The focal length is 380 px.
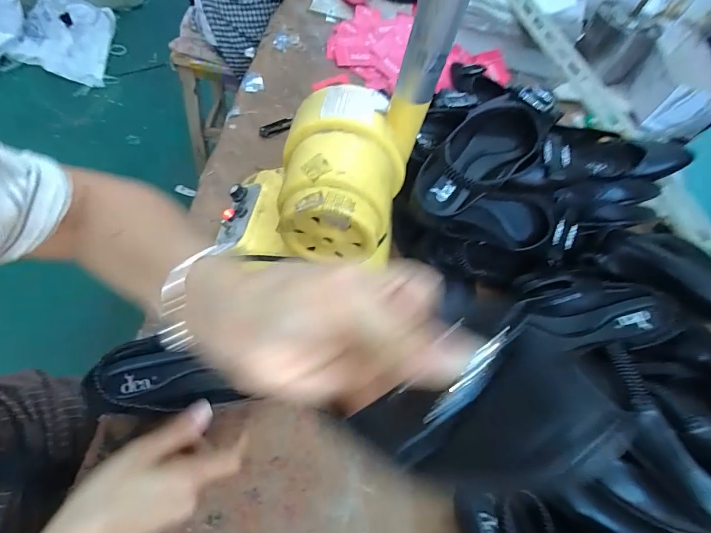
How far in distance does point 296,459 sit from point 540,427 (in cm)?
24.6

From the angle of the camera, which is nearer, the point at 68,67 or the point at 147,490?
the point at 147,490

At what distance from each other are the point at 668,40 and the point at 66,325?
1.42 metres

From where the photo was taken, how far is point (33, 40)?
5.311 feet

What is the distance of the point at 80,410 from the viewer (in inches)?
17.13

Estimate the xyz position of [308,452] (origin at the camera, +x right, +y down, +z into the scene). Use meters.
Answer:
(-0.047, 0.188, 0.385)

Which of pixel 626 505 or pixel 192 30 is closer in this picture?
pixel 626 505

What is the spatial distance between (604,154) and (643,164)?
0.06 meters

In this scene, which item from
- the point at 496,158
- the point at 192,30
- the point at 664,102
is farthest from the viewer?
the point at 192,30

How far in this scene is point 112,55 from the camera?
1733 millimetres

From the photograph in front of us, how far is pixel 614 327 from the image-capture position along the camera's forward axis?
0.43m

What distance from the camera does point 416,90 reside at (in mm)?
320

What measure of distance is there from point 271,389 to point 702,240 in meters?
0.70

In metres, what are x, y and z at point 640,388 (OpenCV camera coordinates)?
(0.257, 0.110, 0.343)

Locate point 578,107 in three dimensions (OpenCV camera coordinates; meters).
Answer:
(0.452, -0.321, 0.768)

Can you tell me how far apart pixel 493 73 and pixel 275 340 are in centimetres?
80.2

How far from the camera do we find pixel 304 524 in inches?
13.99

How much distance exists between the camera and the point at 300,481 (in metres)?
0.37

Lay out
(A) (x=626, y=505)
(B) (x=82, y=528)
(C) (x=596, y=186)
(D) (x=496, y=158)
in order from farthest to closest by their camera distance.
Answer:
(C) (x=596, y=186), (D) (x=496, y=158), (A) (x=626, y=505), (B) (x=82, y=528)

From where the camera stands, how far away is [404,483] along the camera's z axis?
1.262 feet

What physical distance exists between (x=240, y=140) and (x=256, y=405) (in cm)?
40.1

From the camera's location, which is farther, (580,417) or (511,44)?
(511,44)

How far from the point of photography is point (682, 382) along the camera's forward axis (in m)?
0.36
